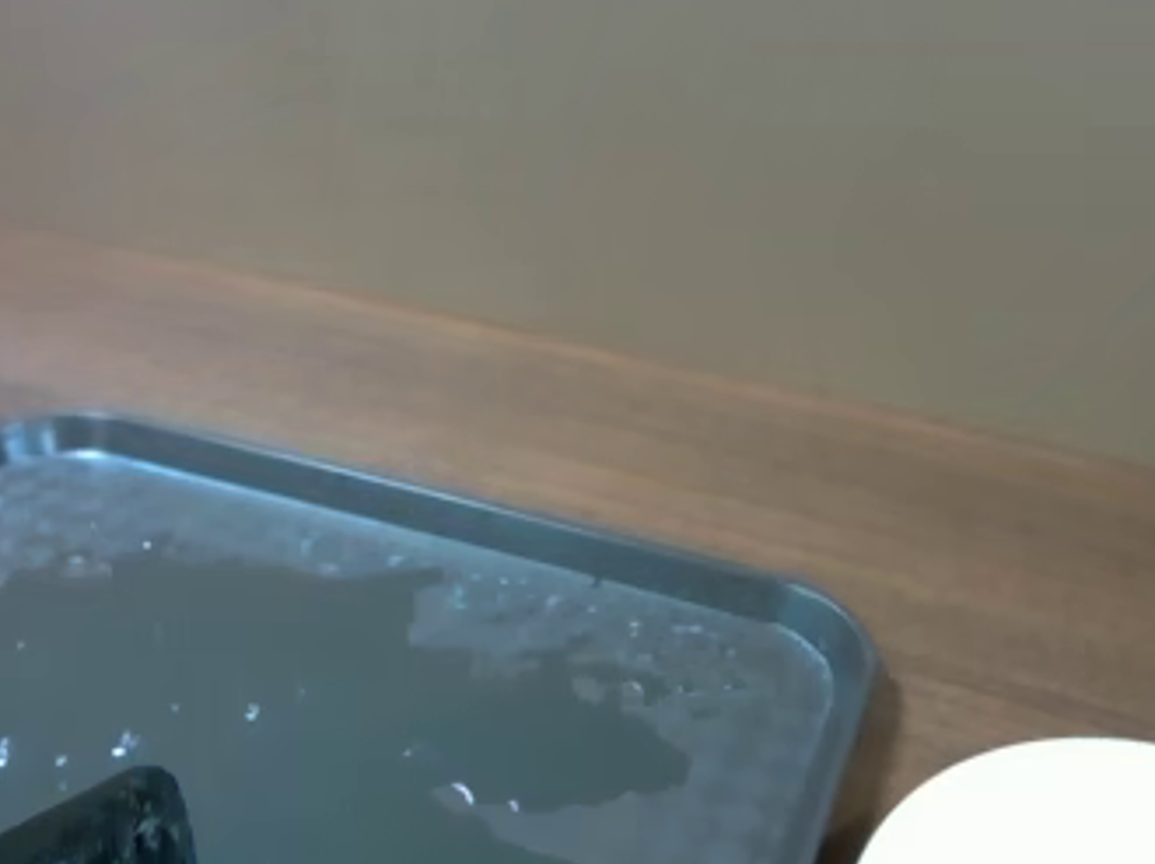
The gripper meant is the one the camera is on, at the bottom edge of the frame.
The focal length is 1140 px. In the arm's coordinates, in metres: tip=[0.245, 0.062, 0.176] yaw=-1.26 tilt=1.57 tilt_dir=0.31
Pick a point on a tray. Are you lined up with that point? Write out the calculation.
Tray: pixel (99, 592)
Spot straight below the gripper: below the picture
Gap right in the picture ≈ -0.224 m
Gap up in the picture ≈ 0.282 m
Picture right, in the arm's axes = (cos(yaw), sin(yaw)) = (cos(-1.26), sin(-1.26)) = (0.306, -0.952)
Picture up, in the arm's axes = (-sin(yaw), cos(yaw)) = (0.952, 0.306)
Move = gap right × picture right + gap up × picture up = -0.224 × (0.306, -0.952) + 0.282 × (0.952, 0.306) = (0.200, 0.300) m
Target = tip + move = (0.245, 0.062) + (0.200, 0.300) = (0.445, 0.362) m
Length of the move = √(0.200² + 0.300²) = 0.361 m
Lined up (within 0.02 m)? 0.361 ≥ 0.02, so no
